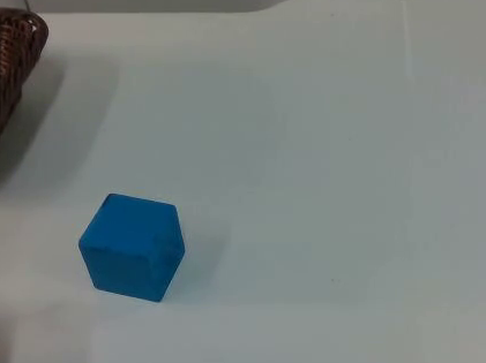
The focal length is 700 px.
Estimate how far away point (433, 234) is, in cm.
50.9
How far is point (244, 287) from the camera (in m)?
0.485
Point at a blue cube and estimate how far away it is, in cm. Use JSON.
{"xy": [132, 247], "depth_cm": 44.9}
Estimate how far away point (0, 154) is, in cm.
58.5
